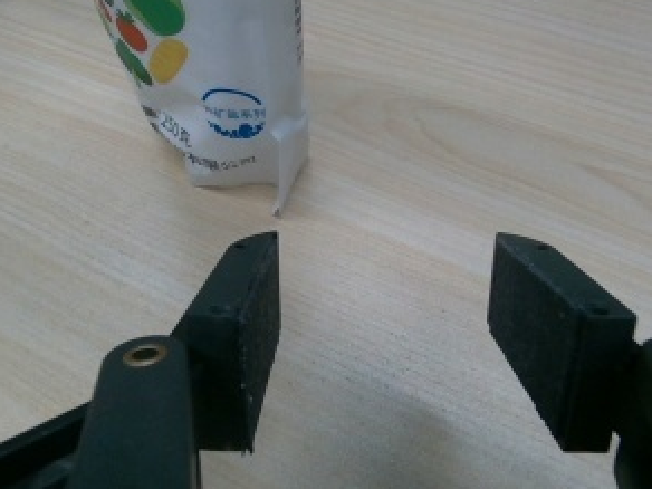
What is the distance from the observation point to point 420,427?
121 mm

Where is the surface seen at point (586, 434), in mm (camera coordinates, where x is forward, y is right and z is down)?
(72, 40, 29)

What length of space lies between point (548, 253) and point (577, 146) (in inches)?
4.91

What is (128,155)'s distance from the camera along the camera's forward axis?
0.180m

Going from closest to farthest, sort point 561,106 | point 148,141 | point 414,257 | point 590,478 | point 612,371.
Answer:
point 612,371 < point 590,478 < point 414,257 < point 148,141 < point 561,106

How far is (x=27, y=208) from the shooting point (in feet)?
0.535

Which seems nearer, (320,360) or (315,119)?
(320,360)

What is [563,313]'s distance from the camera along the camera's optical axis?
71 millimetres

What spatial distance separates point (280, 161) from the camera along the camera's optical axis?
0.141 metres

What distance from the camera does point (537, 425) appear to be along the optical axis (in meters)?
0.121

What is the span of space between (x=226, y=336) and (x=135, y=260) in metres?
0.094

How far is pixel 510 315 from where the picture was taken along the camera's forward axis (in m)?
0.090

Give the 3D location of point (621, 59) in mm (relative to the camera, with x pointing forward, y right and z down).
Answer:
(233, 147, -92)

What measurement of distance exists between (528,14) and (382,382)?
22.9cm

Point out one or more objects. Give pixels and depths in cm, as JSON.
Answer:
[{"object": "pouch", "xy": [208, 61], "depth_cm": 12.0}]

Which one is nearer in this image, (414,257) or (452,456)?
(452,456)

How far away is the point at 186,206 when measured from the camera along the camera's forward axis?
0.165 metres

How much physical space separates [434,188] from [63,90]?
157 millimetres
